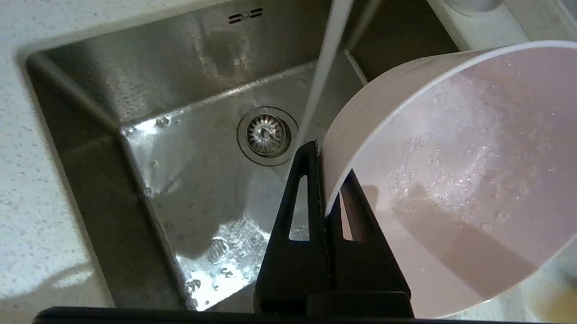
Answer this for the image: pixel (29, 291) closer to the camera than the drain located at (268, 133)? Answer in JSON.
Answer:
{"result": true}
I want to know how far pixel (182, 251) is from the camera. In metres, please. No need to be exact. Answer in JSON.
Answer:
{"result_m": 0.48}
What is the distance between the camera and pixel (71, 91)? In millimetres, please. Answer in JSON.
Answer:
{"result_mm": 360}
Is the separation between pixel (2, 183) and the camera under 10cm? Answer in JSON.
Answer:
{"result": false}
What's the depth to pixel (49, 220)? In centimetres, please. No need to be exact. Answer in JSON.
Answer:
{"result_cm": 25}
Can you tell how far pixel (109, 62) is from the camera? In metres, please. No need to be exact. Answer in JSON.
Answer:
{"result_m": 0.36}
